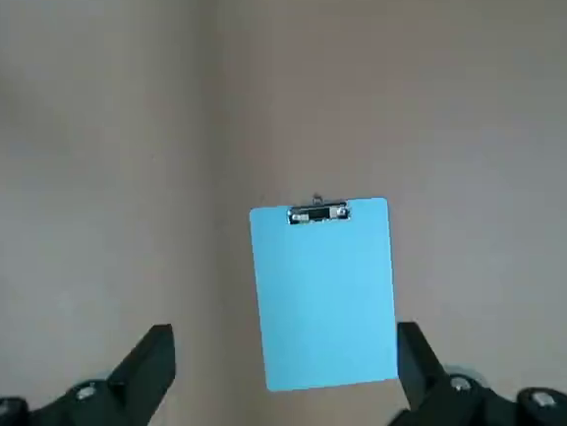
Judging by the image, how wide do you think the clipboard is? -> 22.1 centimetres, roughly.
how big is the clipboard lengthwise -> I make the clipboard about 31.8 centimetres.
